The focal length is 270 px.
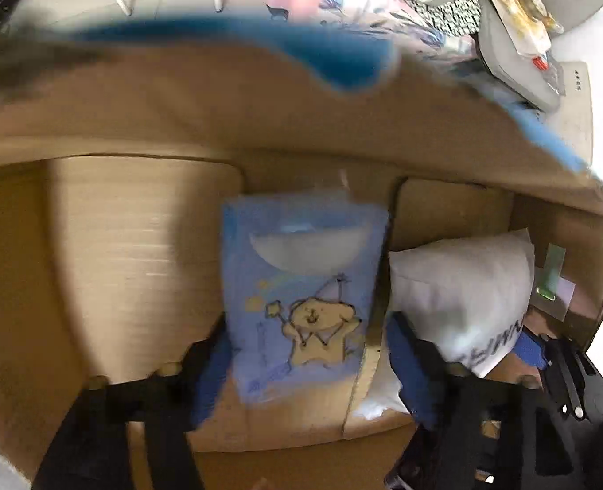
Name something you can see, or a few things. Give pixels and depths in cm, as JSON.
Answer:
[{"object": "blue pouch", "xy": [304, 296], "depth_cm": 10.5}]

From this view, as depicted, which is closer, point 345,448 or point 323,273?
point 323,273

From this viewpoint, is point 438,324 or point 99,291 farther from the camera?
point 99,291

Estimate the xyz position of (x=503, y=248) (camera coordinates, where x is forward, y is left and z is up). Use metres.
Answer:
(0.107, -0.098, -0.002)

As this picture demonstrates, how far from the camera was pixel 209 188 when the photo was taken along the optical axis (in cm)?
11.2

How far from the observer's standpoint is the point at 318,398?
17.2 centimetres

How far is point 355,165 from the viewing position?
0.125m

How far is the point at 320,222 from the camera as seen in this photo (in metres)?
0.098

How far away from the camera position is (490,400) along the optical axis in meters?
0.055

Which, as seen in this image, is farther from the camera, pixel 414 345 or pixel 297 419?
pixel 297 419

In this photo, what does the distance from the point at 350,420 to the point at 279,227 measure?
0.595 ft

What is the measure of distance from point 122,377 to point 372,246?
0.170m

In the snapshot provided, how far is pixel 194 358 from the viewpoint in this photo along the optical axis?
78mm

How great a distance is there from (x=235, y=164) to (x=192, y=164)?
0.019 m

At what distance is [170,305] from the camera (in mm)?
125

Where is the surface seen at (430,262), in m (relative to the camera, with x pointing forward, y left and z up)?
(0.098, -0.050, -0.007)

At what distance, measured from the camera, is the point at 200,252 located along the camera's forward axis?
120 millimetres
